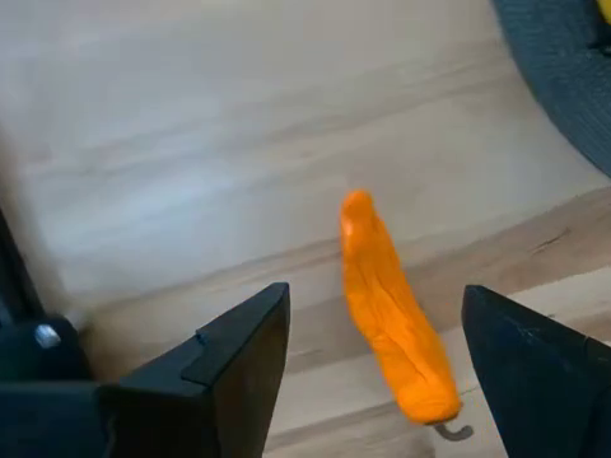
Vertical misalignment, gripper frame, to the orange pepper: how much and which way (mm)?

down 48 mm

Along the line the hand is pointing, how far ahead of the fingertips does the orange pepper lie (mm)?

77 mm

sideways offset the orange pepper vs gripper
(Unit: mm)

right 11 mm

